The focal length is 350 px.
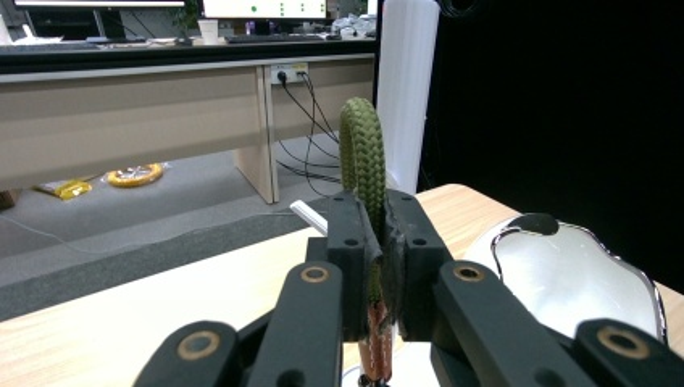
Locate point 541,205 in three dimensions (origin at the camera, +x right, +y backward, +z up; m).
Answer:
(0.578, -1.012, -0.035)

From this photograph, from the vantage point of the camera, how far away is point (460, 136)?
1208mm

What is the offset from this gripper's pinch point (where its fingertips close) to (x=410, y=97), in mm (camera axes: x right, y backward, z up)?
(16, -17, 43)

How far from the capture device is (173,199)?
5.730 ft

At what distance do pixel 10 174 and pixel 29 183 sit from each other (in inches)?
2.17

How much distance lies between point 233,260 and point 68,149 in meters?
1.155

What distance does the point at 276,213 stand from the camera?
5.433ft

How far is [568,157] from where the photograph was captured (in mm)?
923

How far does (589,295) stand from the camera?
0.282m

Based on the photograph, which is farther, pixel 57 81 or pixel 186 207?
pixel 186 207

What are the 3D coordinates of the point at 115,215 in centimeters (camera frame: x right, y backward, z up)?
(-104.6, -160.4, -10.0)

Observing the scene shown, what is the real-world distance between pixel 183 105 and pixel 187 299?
114.9 cm

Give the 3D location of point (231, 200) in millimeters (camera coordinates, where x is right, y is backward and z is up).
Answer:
(-554, -1754, -35)

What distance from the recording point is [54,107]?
1101 mm

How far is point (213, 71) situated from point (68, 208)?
1019 millimetres

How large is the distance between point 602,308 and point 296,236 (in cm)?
31.3

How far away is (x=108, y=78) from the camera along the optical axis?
1.140m

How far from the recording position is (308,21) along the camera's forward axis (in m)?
1.896

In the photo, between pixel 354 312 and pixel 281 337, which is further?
pixel 354 312

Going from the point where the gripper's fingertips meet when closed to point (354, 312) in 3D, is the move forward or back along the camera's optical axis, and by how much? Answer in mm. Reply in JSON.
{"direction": "back", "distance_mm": 33}

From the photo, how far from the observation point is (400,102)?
0.131 metres

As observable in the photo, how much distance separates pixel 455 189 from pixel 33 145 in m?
1.317

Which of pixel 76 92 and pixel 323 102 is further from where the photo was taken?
pixel 323 102

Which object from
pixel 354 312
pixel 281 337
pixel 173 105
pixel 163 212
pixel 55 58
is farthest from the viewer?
pixel 163 212

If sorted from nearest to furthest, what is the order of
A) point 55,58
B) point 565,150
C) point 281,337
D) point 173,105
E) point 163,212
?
1. point 281,337
2. point 55,58
3. point 565,150
4. point 173,105
5. point 163,212

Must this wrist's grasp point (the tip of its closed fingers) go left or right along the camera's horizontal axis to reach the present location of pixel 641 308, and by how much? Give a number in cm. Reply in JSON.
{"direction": "right", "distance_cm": 20.3}

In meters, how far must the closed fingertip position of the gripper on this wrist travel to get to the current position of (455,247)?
0.340
